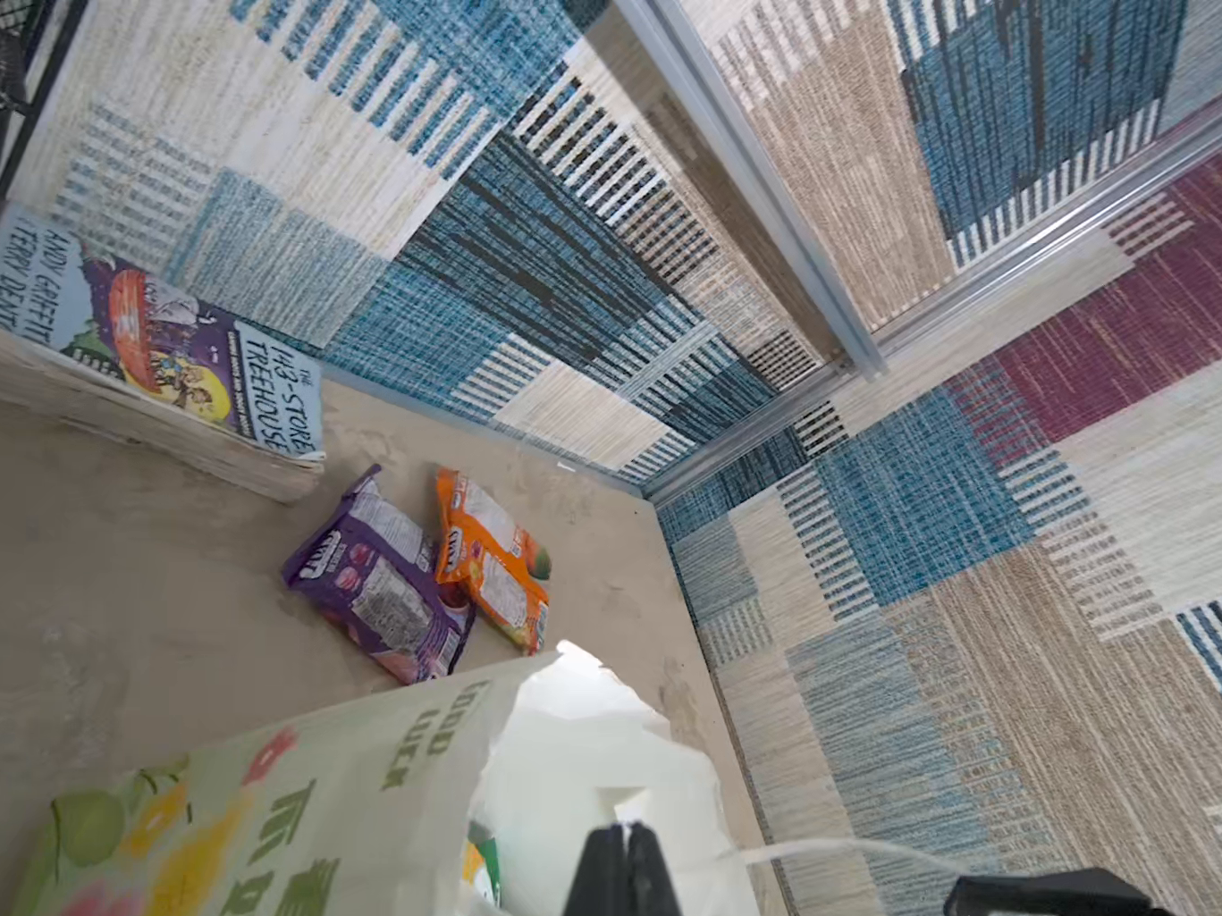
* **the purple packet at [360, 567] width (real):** 14cm
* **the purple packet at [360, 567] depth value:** 43cm
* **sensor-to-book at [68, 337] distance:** 35cm
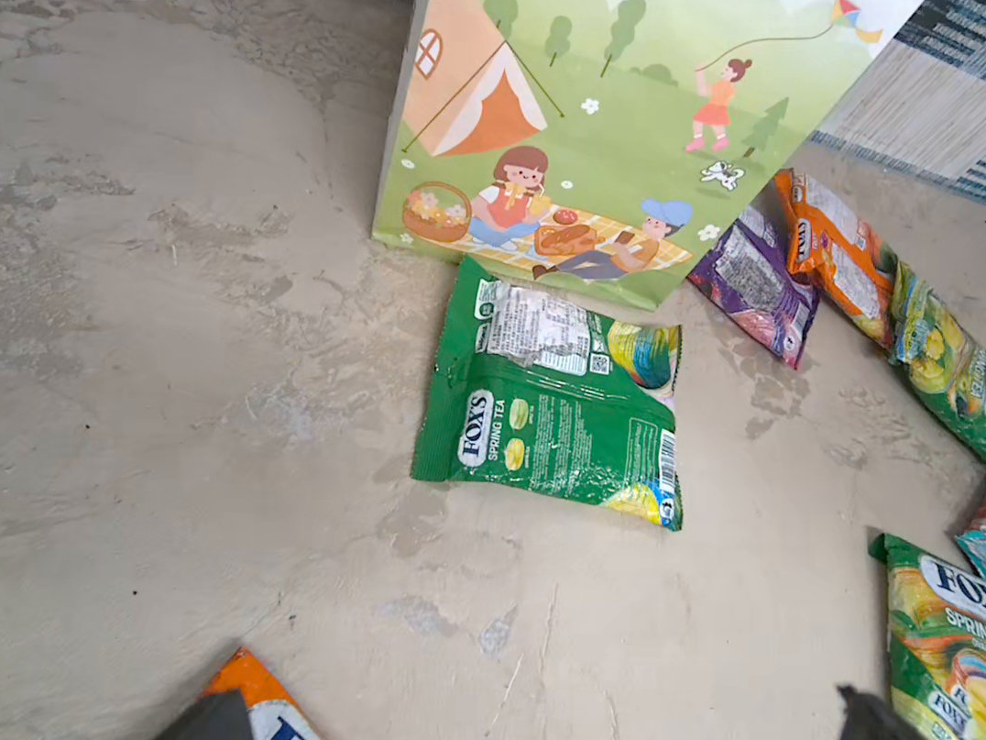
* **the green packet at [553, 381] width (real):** 15cm
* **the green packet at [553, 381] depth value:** 37cm
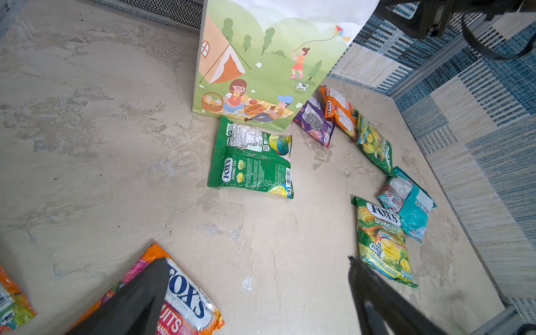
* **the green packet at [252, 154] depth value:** 36cm
